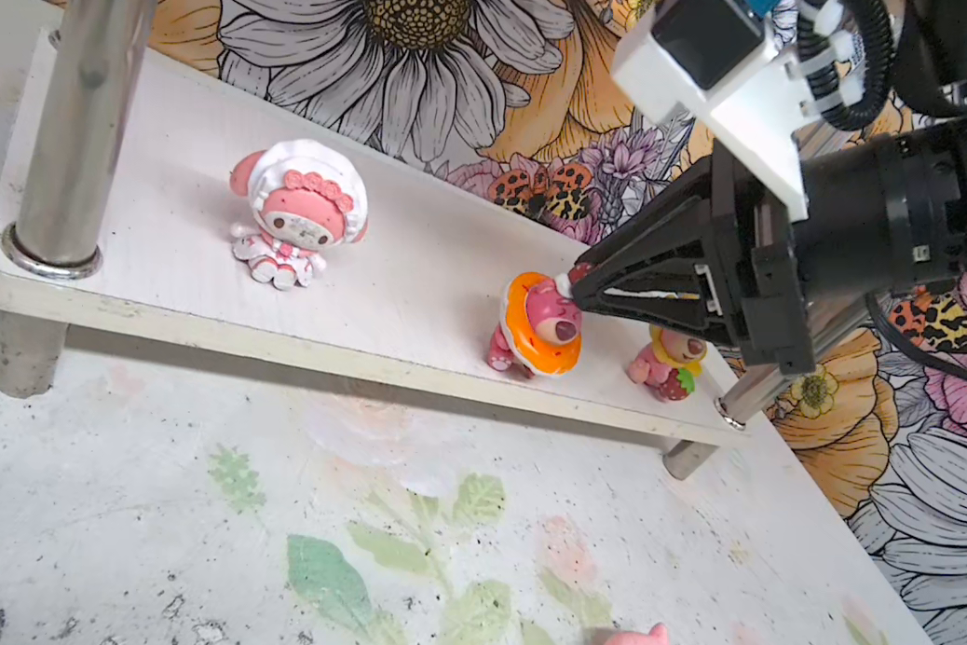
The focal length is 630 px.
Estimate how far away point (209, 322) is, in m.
0.250
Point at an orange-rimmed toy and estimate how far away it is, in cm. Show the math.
Pixel: (536, 343)
Endpoints: (528, 374), (555, 282)
Size in the image = √((555 − 528)² + (374 − 282)²) = 96 px
Actual size ≈ 4.7 cm
Depth = focal length × actual size ÷ size in the image = 630 × 4.7 ÷ 96 = 30.8 cm
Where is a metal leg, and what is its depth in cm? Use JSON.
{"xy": [27, 339], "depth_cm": 23.9}
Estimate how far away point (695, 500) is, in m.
0.517
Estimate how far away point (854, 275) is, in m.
0.246
